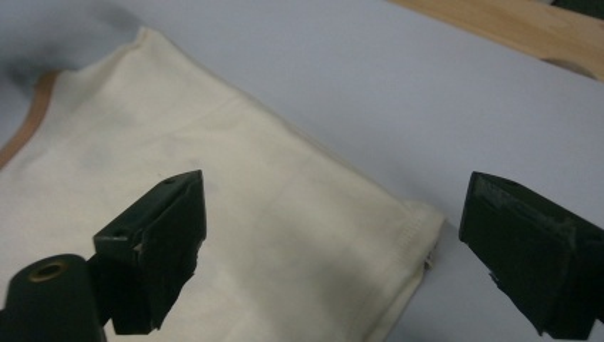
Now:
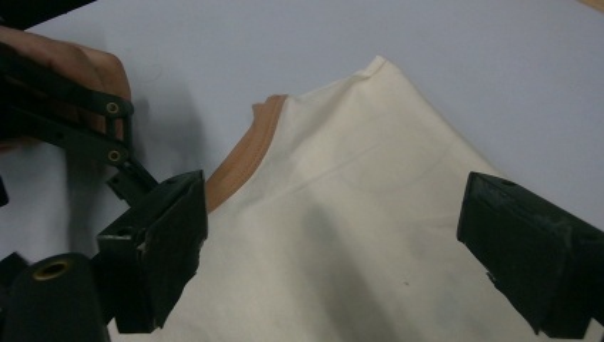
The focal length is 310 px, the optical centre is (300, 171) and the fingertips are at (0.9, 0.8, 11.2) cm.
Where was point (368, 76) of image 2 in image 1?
[138, 44]
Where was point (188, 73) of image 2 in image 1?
out of view
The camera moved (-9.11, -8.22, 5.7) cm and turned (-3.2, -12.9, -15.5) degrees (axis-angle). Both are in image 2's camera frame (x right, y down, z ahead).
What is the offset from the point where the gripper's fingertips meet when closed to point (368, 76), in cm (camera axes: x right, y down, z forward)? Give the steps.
Match in image 1: (138, 44)
Lens distortion: small
Without the rotation = (138, 44) rotated by (3.2, 12.9, 15.5) degrees = (254, 6)
Parallax in x = 254 - 368 = -114 px
Pixels from centre = 254 - 300 = -46 px
Depth = (focal length * move right - pixels from centre * move ahead) / parallax = (310 * (-9.11) - (-46) * 5.7) / (-114) = (-2824.1 - (-262.2)) / (-114) = -2561.9 / (-114) = 22.5 cm
Right of the camera = (x - centre x) * depth / focal length = (368 - 300) * 22.5 / 310 = 4.9 cm
Down from the camera = (y - centre y) * depth / focal length = (76 - 171) * 22.5 / 310 = -6.9 cm
Offset = (right, down, depth) - fingertips = (4.9, -6.9, 22.5) - (0.9, 0.8, 11.2) = (4.0, -7.7, 11.3) cm
Between the fingers? no
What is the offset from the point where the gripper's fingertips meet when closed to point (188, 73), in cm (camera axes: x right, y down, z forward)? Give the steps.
Match in image 1: out of view, so can't triangulate
Estimated depth ≈ 25.6 cm
Right of the camera = (x - centre x) * depth / focal length = (188 - 300) * 25.6 / 310 = -9.2 cm
Down from the camera = (y - centre y) * depth / focal length = (73 - 171) * 25.6 / 310 = -8.1 cm
Offset = (right, down, depth) - fingertips = (-9.2, -8.1, 25.6) - (0.9, 0.8, 11.2) = (-10.1, -8.9, 14.4) cm
Between the fingers? no
